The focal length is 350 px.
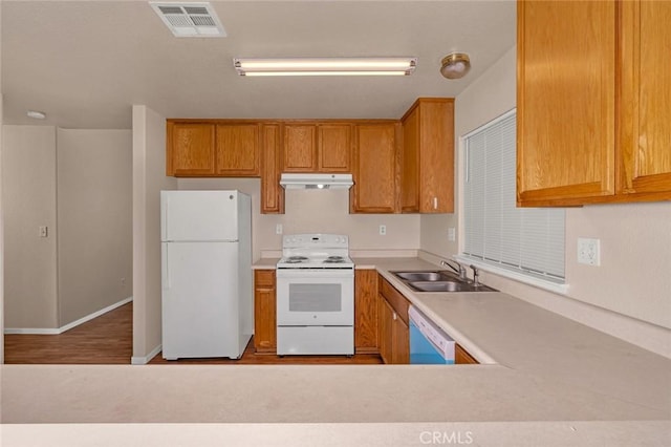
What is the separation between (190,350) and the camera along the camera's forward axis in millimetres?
3195

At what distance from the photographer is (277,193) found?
11.9ft

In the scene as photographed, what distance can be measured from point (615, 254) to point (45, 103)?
13.9 ft

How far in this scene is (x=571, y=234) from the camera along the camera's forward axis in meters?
1.62

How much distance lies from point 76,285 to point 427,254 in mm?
4182

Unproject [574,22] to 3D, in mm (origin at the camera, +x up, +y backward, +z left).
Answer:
(631, -1096, -749)

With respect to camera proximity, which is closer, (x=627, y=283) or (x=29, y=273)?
(x=627, y=283)

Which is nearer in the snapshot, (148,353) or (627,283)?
(627,283)

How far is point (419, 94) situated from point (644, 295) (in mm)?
2159

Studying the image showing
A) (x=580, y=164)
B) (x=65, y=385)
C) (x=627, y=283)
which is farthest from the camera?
(x=627, y=283)

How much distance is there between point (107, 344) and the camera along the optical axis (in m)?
3.67

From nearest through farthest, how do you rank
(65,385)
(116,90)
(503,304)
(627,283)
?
(65,385), (627,283), (503,304), (116,90)

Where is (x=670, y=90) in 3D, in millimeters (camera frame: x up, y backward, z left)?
(307, -806, -774)

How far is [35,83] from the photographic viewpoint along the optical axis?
8.63 feet

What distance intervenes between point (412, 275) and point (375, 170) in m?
1.26

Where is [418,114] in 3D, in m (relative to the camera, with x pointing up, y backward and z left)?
(0.93, -3.00, -0.72)

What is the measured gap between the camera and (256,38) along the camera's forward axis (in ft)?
6.34

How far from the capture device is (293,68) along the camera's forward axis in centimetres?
216

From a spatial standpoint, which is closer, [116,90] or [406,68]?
[406,68]

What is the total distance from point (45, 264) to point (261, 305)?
262 centimetres

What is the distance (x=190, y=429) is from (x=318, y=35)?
6.23 ft

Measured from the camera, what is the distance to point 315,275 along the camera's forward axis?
328 cm

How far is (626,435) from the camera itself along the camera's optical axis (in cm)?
68
